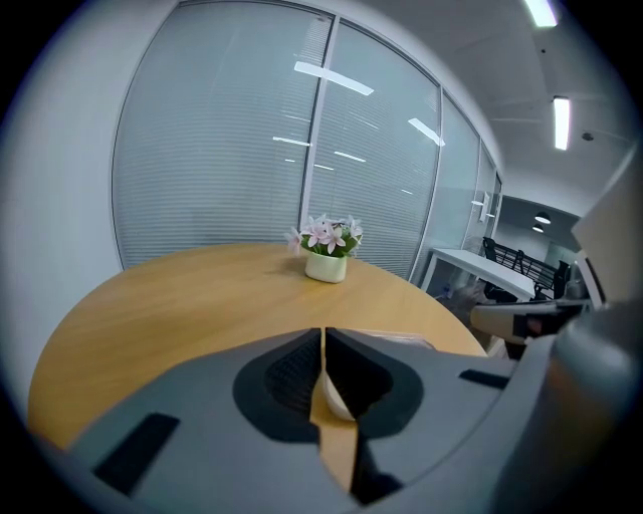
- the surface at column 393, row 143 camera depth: 0.79 meters
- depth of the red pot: no red pot in view
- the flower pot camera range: 0.42 meters
